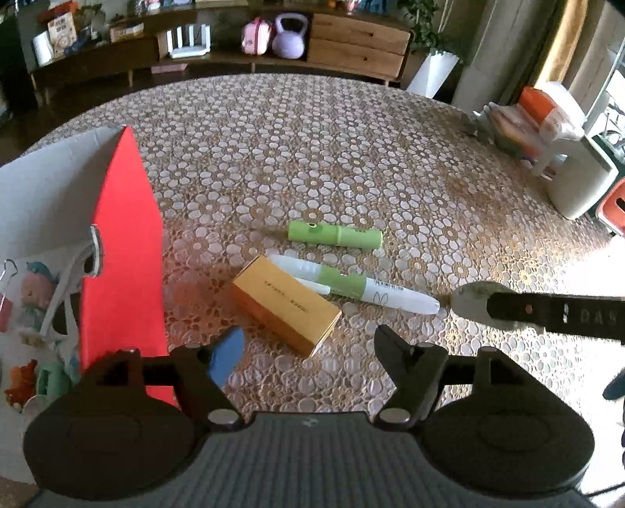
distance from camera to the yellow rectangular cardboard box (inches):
7
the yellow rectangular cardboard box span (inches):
3
